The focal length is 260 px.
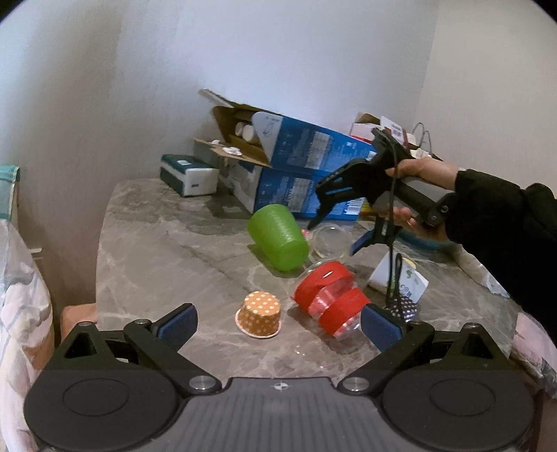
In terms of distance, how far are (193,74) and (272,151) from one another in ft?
1.05

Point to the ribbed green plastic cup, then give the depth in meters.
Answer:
(278, 241), 0.350 meters

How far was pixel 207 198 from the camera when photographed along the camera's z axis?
54.4 cm

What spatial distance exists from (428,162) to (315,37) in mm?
627

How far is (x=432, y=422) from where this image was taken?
0.04 metres

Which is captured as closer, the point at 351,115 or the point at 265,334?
the point at 265,334

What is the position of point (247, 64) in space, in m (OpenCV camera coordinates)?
(-0.082, -0.477, 0.554)

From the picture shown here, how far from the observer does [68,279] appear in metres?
0.58

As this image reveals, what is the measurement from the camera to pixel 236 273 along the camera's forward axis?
1.107ft

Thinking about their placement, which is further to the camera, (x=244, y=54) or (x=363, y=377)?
(x=244, y=54)

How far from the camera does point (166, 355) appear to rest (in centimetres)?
7.0

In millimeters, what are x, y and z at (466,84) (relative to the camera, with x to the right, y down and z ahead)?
(802, -693, 719)

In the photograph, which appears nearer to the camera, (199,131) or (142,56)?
(142,56)

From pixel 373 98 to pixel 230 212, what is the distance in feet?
2.38

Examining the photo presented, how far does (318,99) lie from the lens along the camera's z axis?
2.334ft

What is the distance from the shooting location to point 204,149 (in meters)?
0.59

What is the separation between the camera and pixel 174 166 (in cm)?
52.4

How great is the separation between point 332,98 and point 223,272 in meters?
0.69
